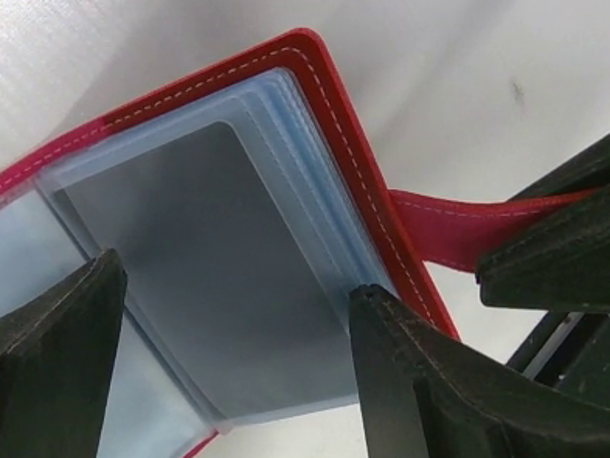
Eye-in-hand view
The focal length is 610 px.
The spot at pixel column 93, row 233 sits 148mm from the camera.
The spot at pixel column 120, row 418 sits 165mm from the camera.
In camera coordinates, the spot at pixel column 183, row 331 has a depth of 159mm.
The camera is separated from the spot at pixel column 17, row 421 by 85mm.
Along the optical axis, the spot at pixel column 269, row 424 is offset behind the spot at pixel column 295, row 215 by 72mm.
